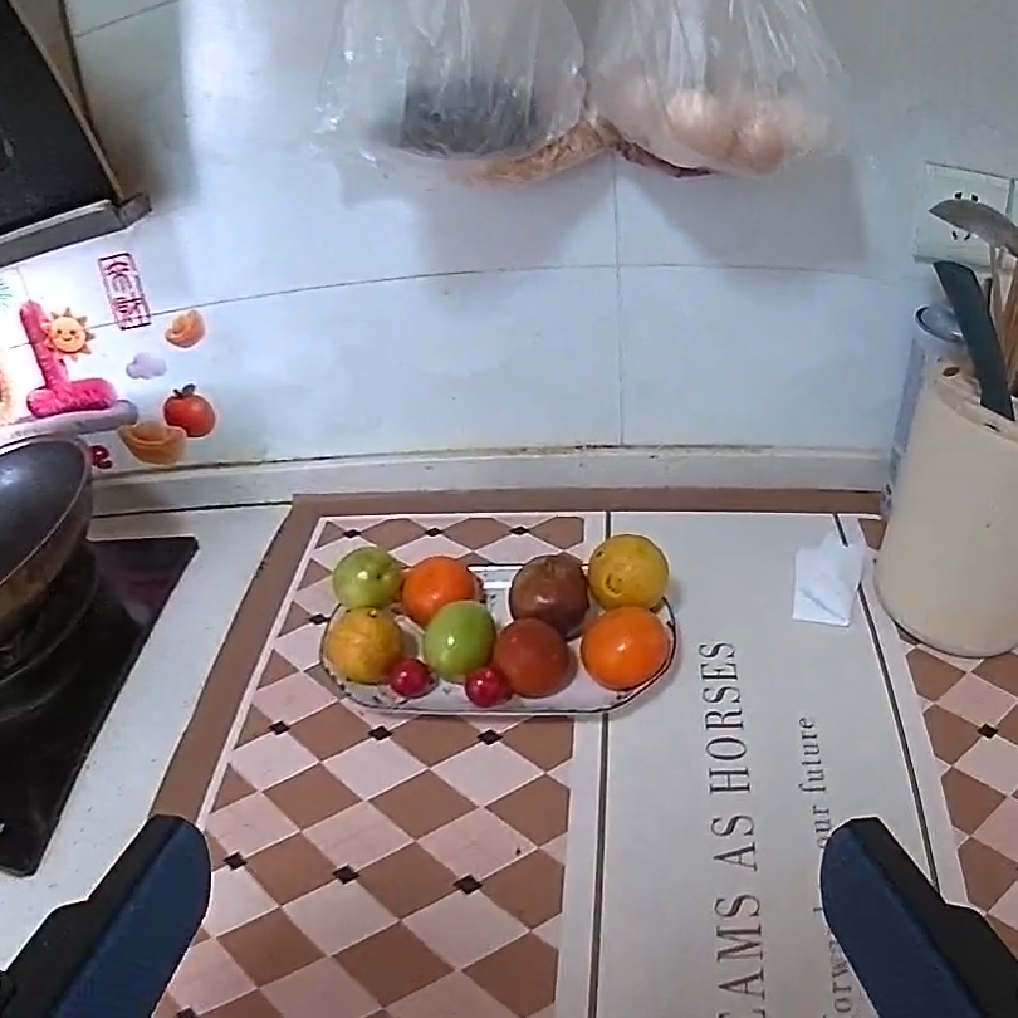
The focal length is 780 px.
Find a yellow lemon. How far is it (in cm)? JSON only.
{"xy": [626, 576], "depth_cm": 57.1}
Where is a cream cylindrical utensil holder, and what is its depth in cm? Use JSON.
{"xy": [989, 492], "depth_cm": 47.3}
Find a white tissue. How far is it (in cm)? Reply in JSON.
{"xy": [828, 571], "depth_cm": 63.0}
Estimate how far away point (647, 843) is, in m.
0.488
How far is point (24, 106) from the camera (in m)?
0.414
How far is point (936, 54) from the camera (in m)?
0.436
